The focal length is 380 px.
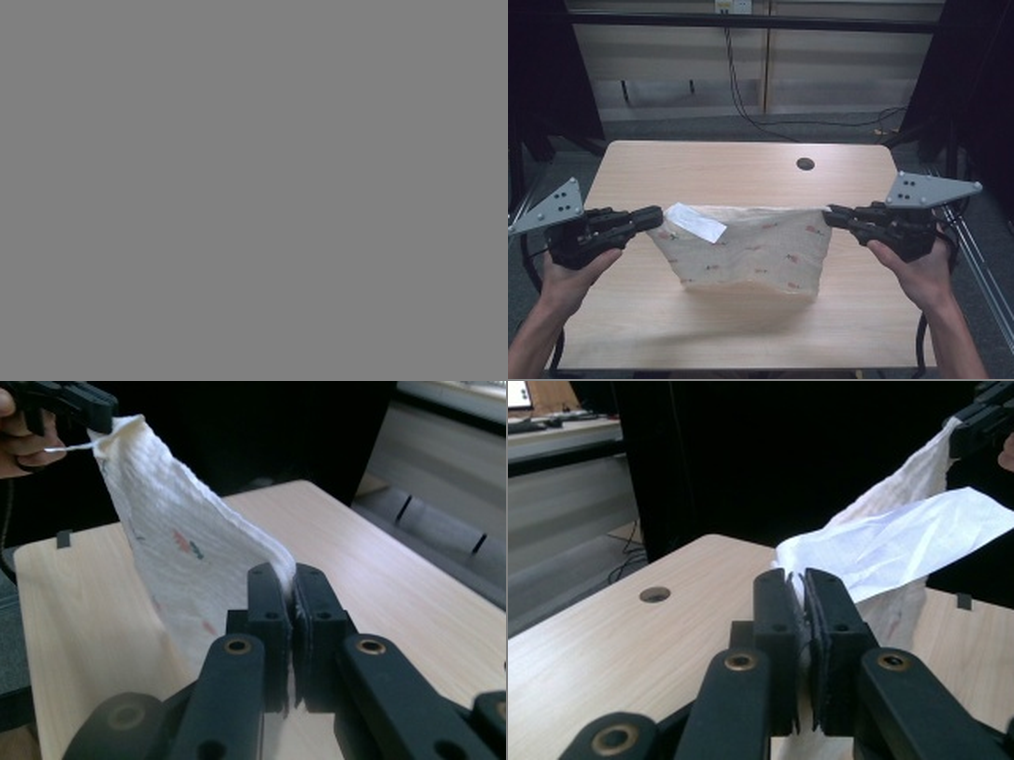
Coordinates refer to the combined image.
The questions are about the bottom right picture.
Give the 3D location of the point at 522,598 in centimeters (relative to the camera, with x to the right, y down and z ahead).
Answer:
(-106.6, 12.7, 169.4)

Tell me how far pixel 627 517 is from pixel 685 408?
84.7 centimetres

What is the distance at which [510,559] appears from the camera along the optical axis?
1.46 meters

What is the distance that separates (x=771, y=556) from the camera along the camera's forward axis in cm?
73.3

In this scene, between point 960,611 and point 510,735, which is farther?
point 960,611

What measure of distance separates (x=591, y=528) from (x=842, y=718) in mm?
1875

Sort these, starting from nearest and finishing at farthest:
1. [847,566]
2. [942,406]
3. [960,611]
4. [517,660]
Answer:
[847,566], [517,660], [960,611], [942,406]

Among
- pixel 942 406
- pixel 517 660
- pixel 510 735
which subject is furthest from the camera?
pixel 942 406

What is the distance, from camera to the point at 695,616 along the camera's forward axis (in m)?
0.56

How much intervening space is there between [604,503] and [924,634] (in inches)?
64.38

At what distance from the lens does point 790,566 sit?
125 mm

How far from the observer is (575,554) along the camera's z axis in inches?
78.75

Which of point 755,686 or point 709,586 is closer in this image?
point 755,686

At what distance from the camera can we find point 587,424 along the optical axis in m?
1.58

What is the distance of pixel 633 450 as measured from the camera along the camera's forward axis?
4.452 feet

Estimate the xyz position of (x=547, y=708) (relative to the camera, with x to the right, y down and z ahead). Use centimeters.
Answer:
(-23.1, 14.9, 40.8)

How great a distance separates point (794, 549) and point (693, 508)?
128.5 cm

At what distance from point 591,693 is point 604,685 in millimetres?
17

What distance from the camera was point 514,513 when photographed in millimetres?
1430

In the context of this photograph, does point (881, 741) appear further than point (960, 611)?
No

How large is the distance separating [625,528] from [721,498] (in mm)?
1092

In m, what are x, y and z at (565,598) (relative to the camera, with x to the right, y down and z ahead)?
(-0.901, 0.130, 1.747)

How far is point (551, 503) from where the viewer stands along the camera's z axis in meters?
1.55
